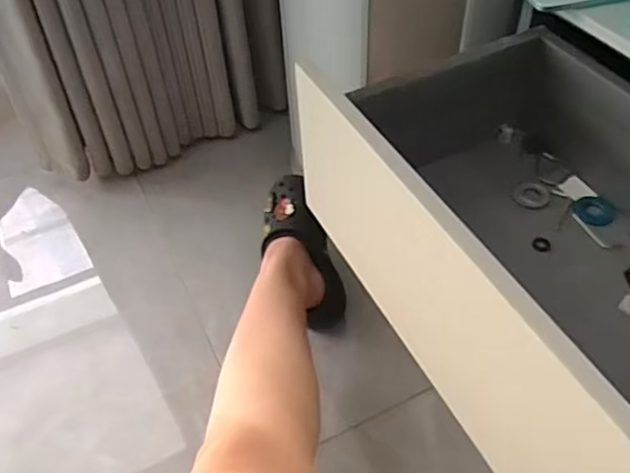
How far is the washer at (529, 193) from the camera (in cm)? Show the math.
Edge pixels: (512, 195), (551, 195)
Physical span ≈ 4.8 cm
Span in pixels = 551 − 512 = 39 px
Focal length ≈ 600 px
Depth = focal length × physical span ÷ span in pixels = 600 × 4.8 ÷ 39 = 73.8 cm
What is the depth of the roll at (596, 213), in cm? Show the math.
Edge pixels: (572, 211), (616, 211)
Physical span ≈ 5.2 cm
Span in pixels = 616 − 572 = 44 px
Depth = focal length × physical span ÷ span in pixels = 600 × 5.2 ÷ 44 = 70.9 cm
